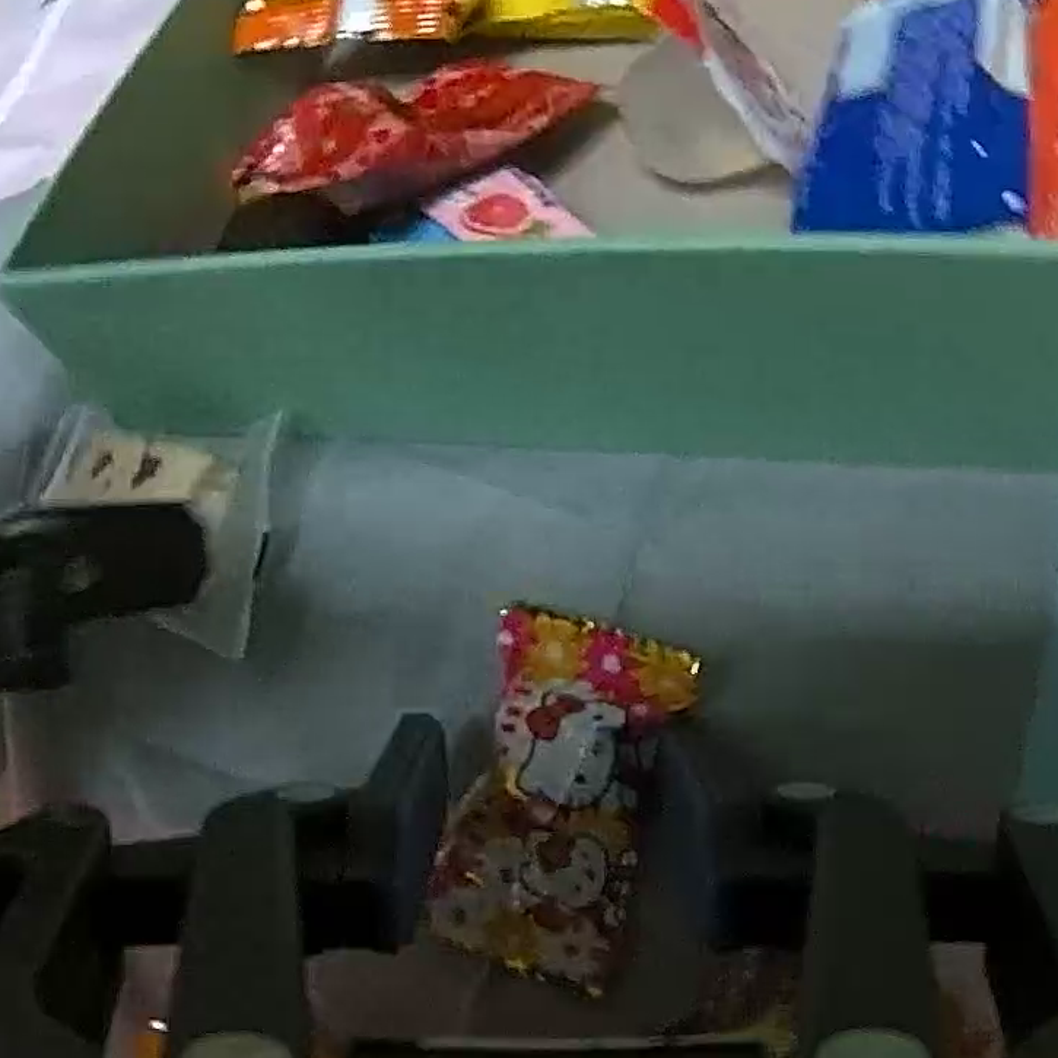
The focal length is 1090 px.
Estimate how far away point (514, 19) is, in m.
0.266
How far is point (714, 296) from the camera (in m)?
0.158
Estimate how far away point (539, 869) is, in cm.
14.3
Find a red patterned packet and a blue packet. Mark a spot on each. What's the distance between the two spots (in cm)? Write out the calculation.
Red patterned packet: pixel (537, 857), depth ≈ 14.4 cm
Blue packet: pixel (918, 146), depth ≈ 19.4 cm
Offset across the image ≈ 13.7 cm
Depth offset = 19.4 - 14.4 = 5.0 cm
Total distance = sqrt(offset across the image^2 + depth offset^2) = sqrt(13.7^2 + 5.0^2) = 14.6 cm
